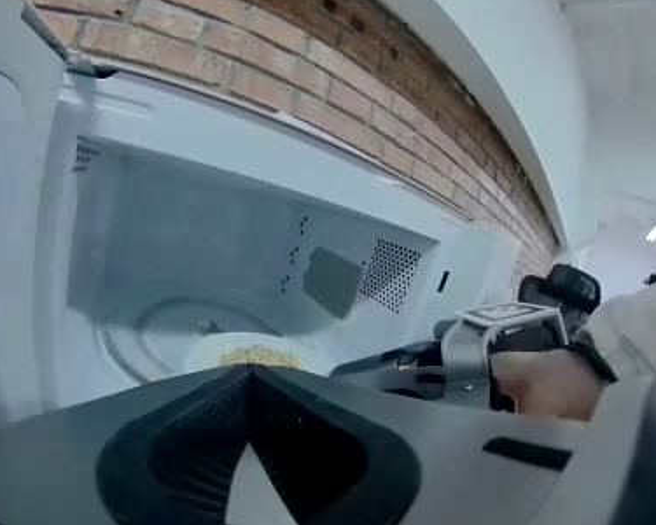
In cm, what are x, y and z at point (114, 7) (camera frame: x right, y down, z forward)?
(-27.5, -37.0, 19.2)

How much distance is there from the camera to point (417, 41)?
1.826 feet

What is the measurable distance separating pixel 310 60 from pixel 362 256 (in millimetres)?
375

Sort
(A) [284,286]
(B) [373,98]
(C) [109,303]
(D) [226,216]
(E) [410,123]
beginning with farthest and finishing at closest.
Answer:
(E) [410,123]
(B) [373,98]
(A) [284,286]
(D) [226,216]
(C) [109,303]

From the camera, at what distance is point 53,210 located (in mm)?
74

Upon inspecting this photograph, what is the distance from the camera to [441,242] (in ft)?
0.833

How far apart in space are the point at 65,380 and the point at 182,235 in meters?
0.268

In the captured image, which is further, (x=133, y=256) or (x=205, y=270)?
(x=205, y=270)

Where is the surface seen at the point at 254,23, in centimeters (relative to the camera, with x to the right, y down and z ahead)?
(-9.5, -39.8, 32.9)

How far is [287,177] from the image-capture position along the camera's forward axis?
137 millimetres

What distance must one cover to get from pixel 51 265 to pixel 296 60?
1.607 ft

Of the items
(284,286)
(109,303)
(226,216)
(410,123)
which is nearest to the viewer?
(109,303)

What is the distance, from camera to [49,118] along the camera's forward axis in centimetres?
5.1

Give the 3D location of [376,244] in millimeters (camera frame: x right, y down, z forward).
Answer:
(57, -21, 313)

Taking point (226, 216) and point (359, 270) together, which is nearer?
point (359, 270)

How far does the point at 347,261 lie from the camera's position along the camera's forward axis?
347 millimetres

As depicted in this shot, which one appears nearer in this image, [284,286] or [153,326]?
[153,326]

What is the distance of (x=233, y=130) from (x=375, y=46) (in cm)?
57.4

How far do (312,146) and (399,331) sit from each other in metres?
0.208

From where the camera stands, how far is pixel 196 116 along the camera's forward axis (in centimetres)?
9.8

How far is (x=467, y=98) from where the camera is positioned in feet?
2.461

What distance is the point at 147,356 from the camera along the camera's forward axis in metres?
0.201

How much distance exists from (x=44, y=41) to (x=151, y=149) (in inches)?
2.44
